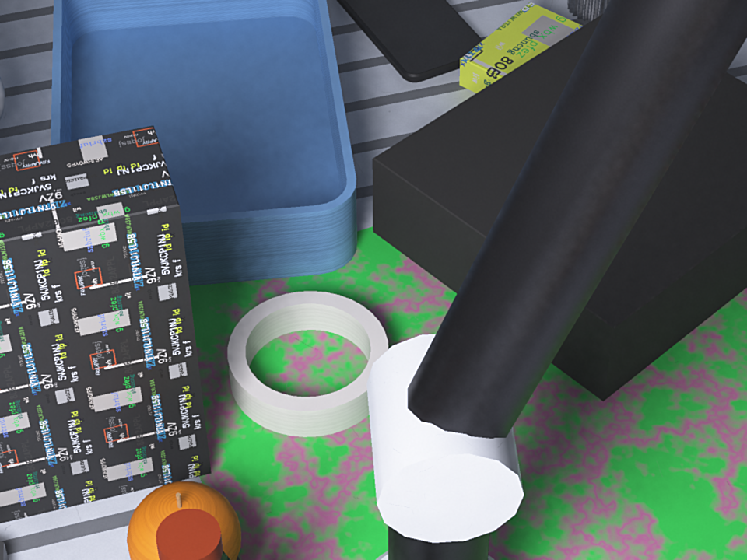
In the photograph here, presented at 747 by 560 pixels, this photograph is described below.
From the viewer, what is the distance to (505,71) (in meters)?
1.203

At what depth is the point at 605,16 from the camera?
620 millimetres

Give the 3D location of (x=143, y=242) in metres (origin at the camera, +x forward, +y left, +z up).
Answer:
(0.840, 0.114, 0.019)

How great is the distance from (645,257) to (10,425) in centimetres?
38.5

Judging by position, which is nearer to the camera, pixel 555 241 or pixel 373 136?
pixel 555 241

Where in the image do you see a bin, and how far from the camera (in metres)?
(222,122), 1.200 metres

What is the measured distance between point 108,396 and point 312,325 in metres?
0.186

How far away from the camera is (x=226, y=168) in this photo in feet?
3.824

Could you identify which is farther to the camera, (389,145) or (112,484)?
(389,145)

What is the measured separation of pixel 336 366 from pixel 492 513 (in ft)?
0.948

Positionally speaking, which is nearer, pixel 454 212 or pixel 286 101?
pixel 454 212

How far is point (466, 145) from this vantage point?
3.558 feet

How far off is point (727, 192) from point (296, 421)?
1.002 feet

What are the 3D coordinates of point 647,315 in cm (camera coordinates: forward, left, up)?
(99.7, -16.2, -2.1)

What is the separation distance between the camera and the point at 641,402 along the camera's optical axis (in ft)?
3.349

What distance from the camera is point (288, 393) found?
102.7 cm

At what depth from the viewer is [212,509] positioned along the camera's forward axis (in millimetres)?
901

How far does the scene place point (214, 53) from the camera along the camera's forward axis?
1.255 metres
